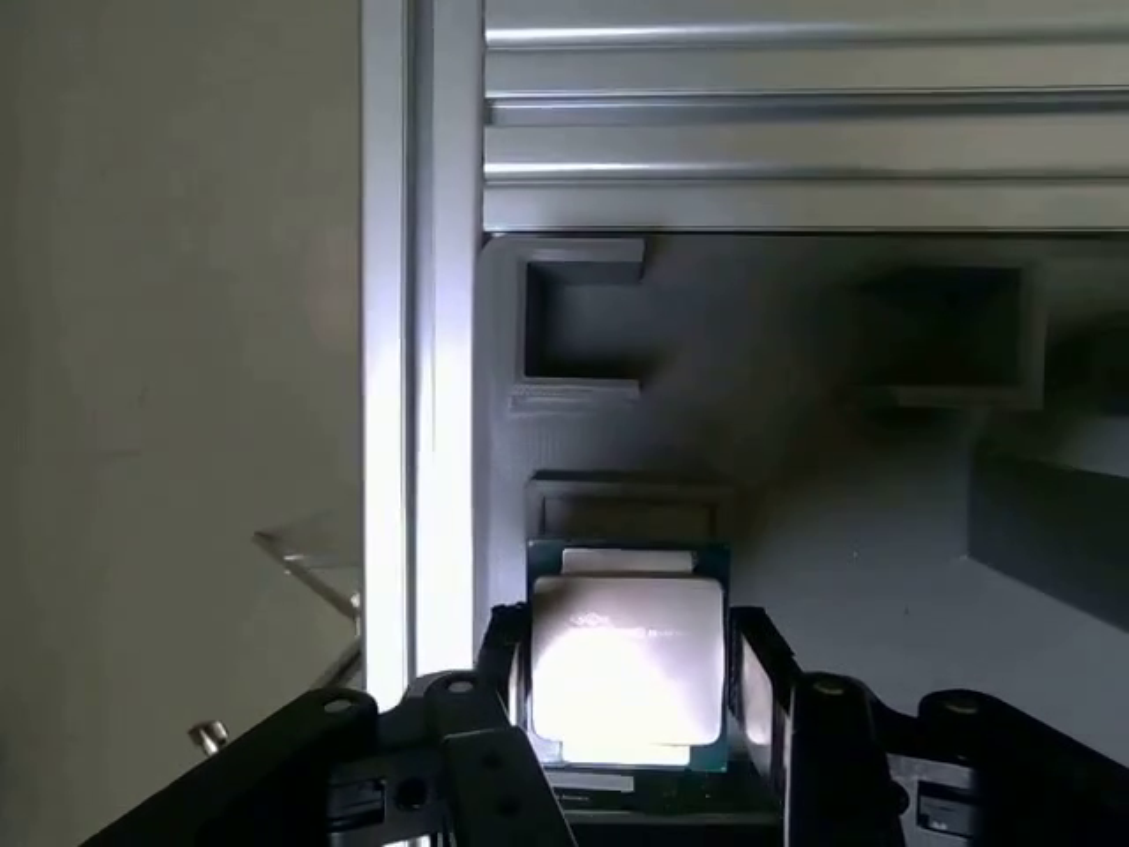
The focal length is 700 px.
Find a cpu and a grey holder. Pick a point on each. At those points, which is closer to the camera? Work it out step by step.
Cpu: pixel (625, 662), depth ≈ 14.0 cm
Grey holder: pixel (849, 510), depth ≈ 19.9 cm
Comparison: 14.0 < 19.9
Closer: cpu
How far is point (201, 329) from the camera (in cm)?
106.7
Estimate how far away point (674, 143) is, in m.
0.20
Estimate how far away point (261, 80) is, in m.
1.04
